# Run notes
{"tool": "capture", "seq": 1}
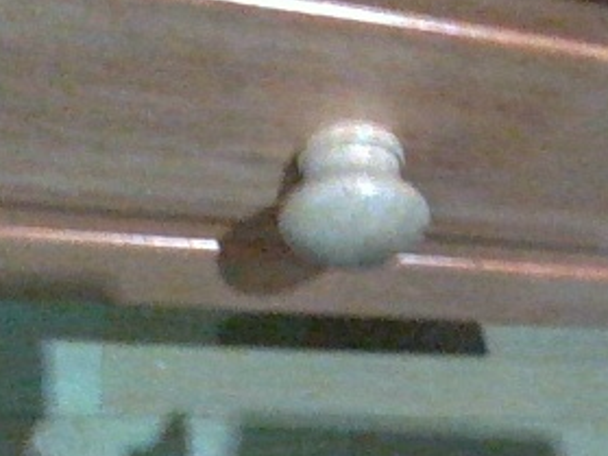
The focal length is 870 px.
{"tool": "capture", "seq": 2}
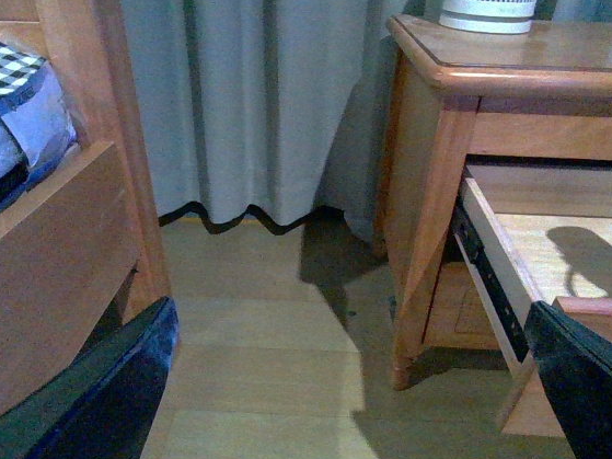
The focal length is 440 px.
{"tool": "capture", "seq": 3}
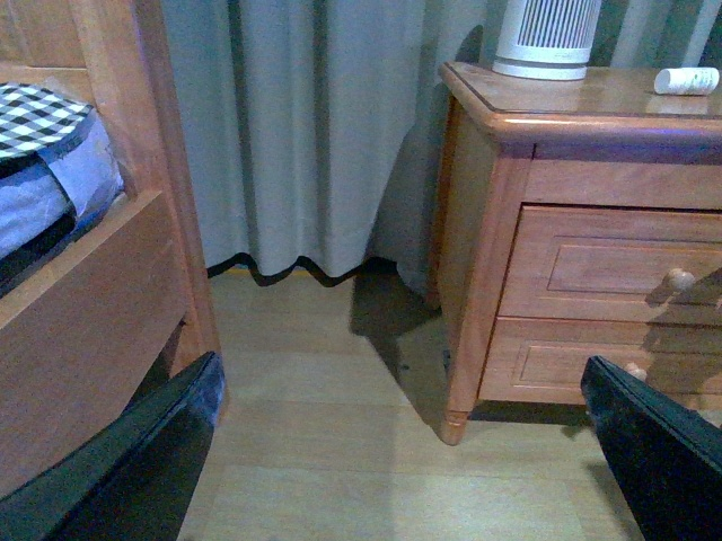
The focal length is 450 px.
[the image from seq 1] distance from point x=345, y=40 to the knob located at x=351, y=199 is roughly 2.2 cm
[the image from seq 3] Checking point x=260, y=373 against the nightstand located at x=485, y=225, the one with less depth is the nightstand located at x=485, y=225.
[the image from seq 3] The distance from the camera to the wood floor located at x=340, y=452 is 65.7 cm.
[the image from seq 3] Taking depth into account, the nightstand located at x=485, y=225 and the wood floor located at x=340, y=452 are 39.6 cm apart.
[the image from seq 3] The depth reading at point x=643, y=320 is 52.7 cm.
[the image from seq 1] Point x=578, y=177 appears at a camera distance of 15.4 cm.
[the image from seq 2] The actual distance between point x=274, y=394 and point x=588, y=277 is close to 45.5 cm.
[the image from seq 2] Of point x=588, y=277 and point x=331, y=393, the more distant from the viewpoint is point x=331, y=393.
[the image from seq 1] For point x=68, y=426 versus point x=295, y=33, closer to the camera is point x=295, y=33.
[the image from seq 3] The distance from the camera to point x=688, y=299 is 51.0 cm.
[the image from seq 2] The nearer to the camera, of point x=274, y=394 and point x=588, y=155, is point x=588, y=155.
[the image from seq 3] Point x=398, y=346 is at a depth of 86.5 cm.
